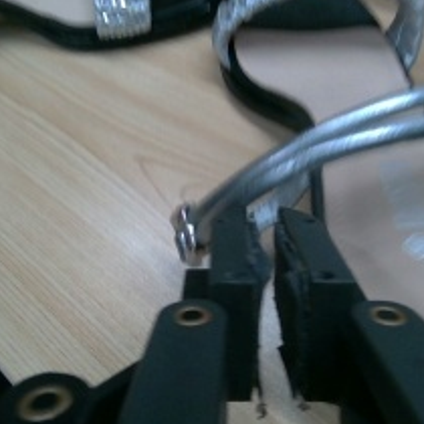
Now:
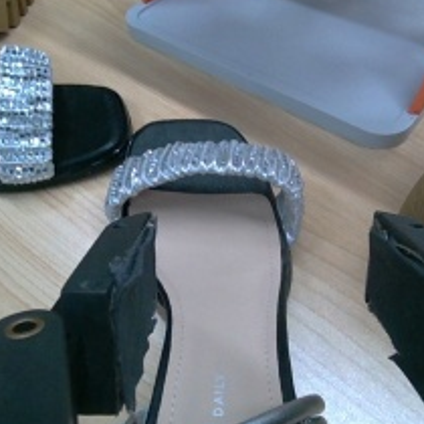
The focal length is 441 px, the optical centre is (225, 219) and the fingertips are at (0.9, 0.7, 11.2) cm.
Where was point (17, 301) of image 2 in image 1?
[125, 134]
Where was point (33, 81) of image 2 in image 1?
out of view
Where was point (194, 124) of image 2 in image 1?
out of view
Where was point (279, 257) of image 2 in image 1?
[401, 72]
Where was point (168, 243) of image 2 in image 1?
[283, 67]
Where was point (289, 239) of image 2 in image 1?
[407, 61]
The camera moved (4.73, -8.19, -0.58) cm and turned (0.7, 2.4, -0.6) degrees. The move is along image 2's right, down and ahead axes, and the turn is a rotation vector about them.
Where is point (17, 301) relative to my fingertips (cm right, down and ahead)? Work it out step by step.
In image 1: (125, 134)
Lens distortion: small
Corrected for the turn = (125, 134) rotated by (-0.7, -2.4, 0.6) degrees = (107, 138)
Parallax in y = 138 - 301 = -163 px
Pixels from centre = 138 - 219 = -81 px
Depth = (focal length * move down - pixels from centre * move ahead) / parallax = (441 * (-8.19) - (-81) * (-0.58)) / (-163) = (-3611.79 - 46.98) / (-163) = -3658.77 / (-163) = 22.4 cm
Right of the camera = (x - centre x) * depth / focal length = (17 - 225) * 22.4 / 441 = -10.6 cm
Down from the camera = (y - centre y) * depth / focal length = (301 - 219) * 22.4 / 441 = 4.2 cm
From the fingertips = (right, down, depth) - fingertips = (-10.6, 4.2, 22.4) - (0.9, 0.7, 11.2) = (-11.5, 3.5, 11.2) cm
Between the fingers? no
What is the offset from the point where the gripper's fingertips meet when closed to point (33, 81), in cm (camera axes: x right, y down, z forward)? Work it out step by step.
In image 1: out of view, so can't triangulate
Estimated depth: about 25.7 cm
Right of the camera = (x - centre x) * depth / focal length = (33 - 225) * 25.7 / 441 = -11.2 cm
Down from the camera = (y - centre y) * depth / focal length = (81 - 219) * 25.7 / 441 = -8.0 cm
From the fingertips = (right, down, depth) - fingertips = (-11.2, -8.0, 25.7) - (0.9, 0.7, 11.2) = (-12.1, -8.7, 14.5) cm
Between the fingers? no
